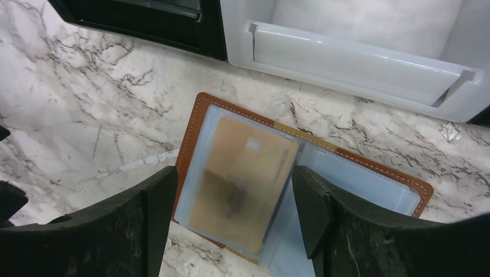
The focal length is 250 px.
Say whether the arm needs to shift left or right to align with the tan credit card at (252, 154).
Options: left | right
right
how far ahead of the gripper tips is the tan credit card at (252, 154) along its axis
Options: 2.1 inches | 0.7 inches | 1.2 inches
0.7 inches
